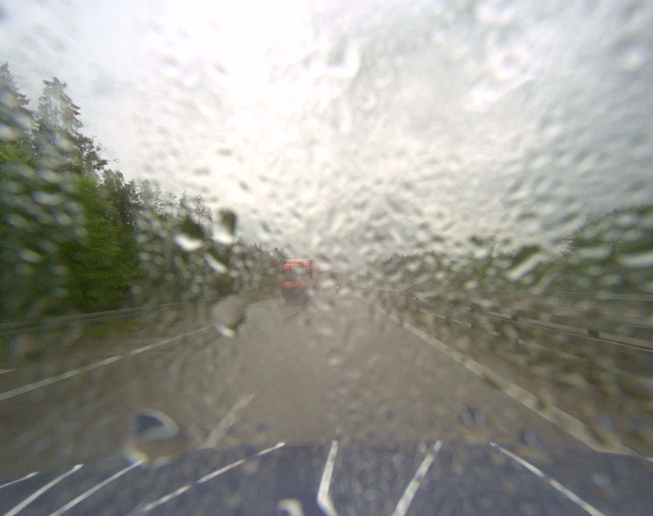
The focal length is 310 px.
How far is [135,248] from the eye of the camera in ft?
56.4

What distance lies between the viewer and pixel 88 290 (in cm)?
1356

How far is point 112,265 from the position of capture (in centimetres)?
1569

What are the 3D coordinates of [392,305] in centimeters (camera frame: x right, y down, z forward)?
(455, 333, 2077)

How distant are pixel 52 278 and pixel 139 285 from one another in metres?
4.88

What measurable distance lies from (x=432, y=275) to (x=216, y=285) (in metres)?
45.6

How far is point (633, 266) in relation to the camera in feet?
65.2

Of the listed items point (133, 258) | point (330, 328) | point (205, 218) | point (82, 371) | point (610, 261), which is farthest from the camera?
point (205, 218)

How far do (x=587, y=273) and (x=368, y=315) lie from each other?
19.9 metres

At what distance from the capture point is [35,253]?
11.8 meters

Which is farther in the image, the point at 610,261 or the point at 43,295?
the point at 610,261

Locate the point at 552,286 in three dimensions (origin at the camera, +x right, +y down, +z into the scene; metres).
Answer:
(20.45, 2.60, 27.07)

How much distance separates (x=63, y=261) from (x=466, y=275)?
48.0 metres

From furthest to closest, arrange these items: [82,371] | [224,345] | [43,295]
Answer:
[43,295] > [224,345] > [82,371]

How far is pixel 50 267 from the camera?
1263cm

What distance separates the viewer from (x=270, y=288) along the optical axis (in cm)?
5173

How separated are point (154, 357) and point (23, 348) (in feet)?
19.8

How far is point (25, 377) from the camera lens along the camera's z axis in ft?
19.7

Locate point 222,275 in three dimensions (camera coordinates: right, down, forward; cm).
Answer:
(-967, 172, 2909)

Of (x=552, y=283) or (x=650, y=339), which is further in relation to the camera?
(x=552, y=283)

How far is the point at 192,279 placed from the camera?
80.2 feet

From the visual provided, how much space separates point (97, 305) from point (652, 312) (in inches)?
1031

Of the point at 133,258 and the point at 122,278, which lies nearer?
the point at 122,278
